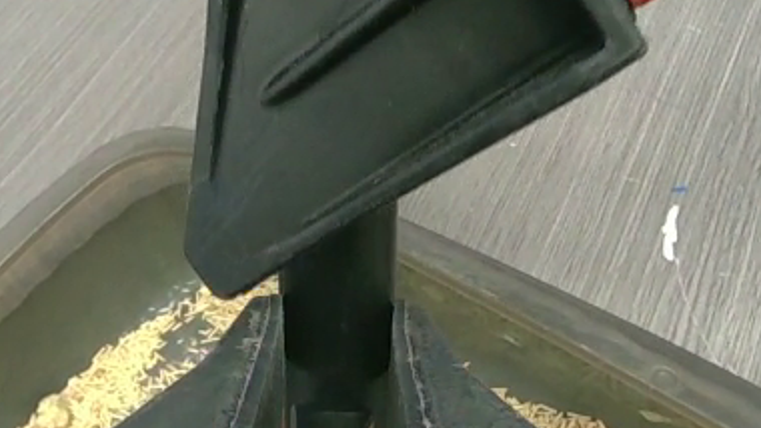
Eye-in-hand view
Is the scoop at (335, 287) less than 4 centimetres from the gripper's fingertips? Yes.
